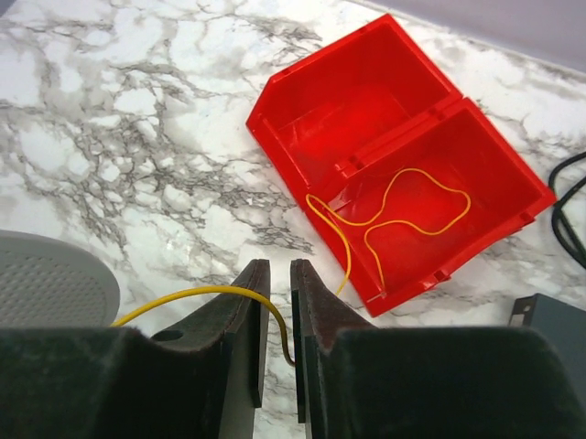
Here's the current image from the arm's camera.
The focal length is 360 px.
Say which is nearer to the lens: the spot at (389, 198) or the spot at (429, 132). -> The spot at (429, 132)
Say which is nearer to the lens: the spot at (286, 381) or the spot at (521, 384). -> The spot at (521, 384)
Say which is nearer to the lens: the spot at (493, 395) or the spot at (160, 173). -> The spot at (493, 395)
How far is it from the spot at (160, 173) over to the spot at (389, 198)? Spell it out. -> Twenty-six centimetres
If I'm looking through this camera, how far away is the spot at (428, 165)? Spell it out. -> Thirty-nine centimetres
how far between the spot at (286, 381) and the spot at (521, 384)
Spell it out. -> Thirty-four centimetres
Estimate the distance that separates the spot at (428, 165) and the spot at (493, 395). Spell it out. -> Thirty-nine centimetres
